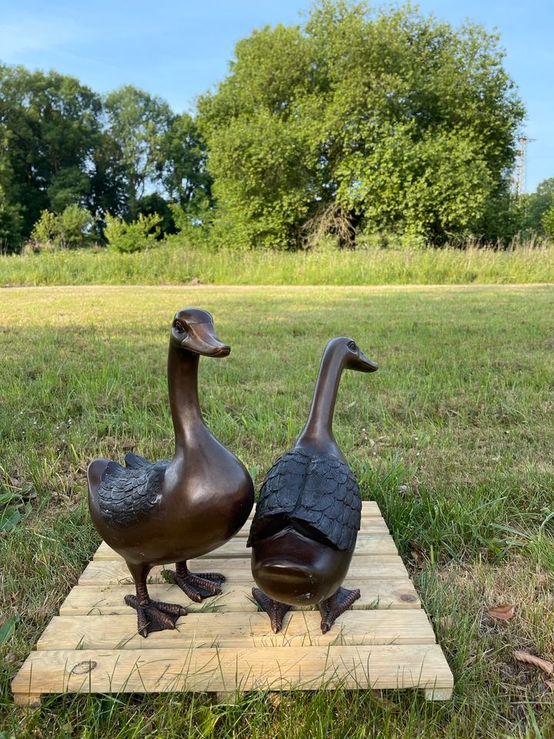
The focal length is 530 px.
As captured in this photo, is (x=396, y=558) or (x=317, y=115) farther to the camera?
(x=317, y=115)

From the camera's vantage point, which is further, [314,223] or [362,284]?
[314,223]

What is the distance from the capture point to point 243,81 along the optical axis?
26219mm

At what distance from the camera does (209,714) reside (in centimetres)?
139

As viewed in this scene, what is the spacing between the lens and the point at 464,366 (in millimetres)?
4574

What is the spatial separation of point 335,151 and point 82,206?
80.3 ft

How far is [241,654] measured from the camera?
1524mm

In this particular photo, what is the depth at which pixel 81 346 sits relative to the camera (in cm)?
522

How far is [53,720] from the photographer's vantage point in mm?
1441

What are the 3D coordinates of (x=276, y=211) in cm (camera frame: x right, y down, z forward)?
(-2, -701, 2370)

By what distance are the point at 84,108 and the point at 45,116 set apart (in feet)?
13.6

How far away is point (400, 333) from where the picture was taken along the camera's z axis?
5.93 meters

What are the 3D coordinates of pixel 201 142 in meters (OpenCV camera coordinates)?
(-5.65, -17.06, 40.25)

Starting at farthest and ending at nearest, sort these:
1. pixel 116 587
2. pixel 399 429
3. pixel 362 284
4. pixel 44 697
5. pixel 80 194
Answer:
1. pixel 80 194
2. pixel 362 284
3. pixel 399 429
4. pixel 116 587
5. pixel 44 697

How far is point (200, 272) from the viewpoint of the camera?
14.4 metres

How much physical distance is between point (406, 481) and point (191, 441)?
60.7 inches

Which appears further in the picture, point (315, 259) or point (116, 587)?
point (315, 259)

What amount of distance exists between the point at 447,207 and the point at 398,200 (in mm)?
1897

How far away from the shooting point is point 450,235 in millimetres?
21953

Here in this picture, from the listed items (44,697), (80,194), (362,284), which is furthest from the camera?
(80,194)

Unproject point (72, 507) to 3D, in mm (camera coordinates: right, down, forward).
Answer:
(-988, 668, 2586)

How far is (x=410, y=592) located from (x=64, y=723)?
44.4 inches

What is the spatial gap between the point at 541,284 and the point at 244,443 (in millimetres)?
11448
